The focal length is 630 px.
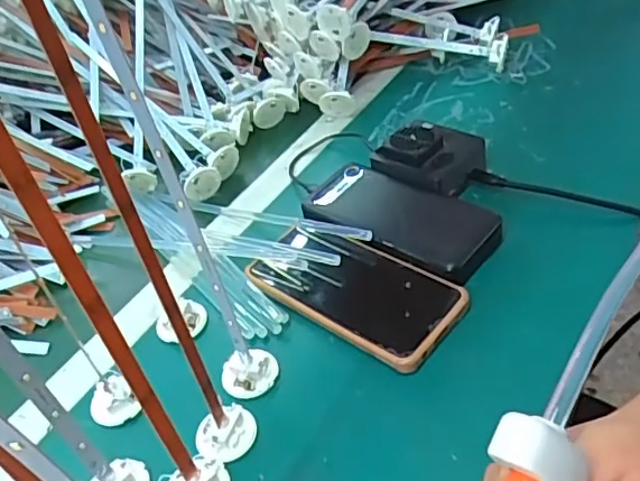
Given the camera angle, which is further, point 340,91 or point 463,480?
point 340,91

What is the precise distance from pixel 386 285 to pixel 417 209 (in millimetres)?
75

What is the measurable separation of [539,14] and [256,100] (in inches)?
13.55

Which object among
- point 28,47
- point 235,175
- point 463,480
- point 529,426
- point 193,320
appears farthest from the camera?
point 28,47

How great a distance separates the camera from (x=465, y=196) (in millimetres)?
535

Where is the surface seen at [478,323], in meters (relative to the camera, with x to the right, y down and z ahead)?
(0.110, 0.058, 0.440)

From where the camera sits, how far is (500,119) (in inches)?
24.16

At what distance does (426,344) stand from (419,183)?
0.515 feet

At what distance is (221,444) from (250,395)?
0.04 meters

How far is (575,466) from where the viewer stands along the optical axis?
215 mm

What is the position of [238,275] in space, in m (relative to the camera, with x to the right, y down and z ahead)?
(-0.065, 0.027, 0.497)

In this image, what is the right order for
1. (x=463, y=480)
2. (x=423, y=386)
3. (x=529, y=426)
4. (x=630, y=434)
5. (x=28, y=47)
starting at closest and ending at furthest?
1. (x=529, y=426)
2. (x=630, y=434)
3. (x=463, y=480)
4. (x=423, y=386)
5. (x=28, y=47)

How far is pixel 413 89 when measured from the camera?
67.3 cm

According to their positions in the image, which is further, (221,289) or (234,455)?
(221,289)

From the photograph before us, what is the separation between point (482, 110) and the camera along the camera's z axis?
2.058ft

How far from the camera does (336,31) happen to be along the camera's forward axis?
0.62m

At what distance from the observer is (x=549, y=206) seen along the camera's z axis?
0.49 m

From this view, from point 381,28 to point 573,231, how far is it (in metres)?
0.35

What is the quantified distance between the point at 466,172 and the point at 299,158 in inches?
6.60

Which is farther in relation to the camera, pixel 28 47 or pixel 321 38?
pixel 28 47

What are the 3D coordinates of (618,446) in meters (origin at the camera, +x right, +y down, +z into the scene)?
(0.113, 0.078, 0.239)

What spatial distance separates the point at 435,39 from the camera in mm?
680

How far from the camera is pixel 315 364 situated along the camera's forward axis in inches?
17.34
